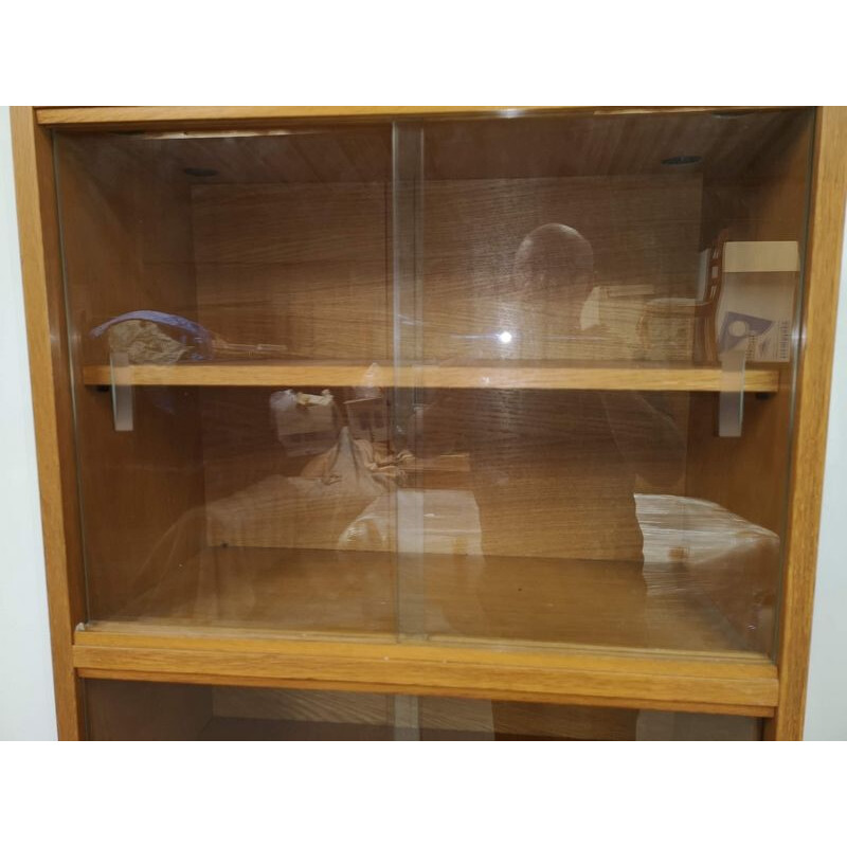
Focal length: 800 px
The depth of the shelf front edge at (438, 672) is 86.2 cm.
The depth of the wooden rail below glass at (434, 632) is 89.3 cm.
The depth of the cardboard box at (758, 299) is 84.8 cm.
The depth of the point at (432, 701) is 89.3 cm.
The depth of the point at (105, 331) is 92.5 cm.
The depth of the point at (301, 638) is 89.1 cm.
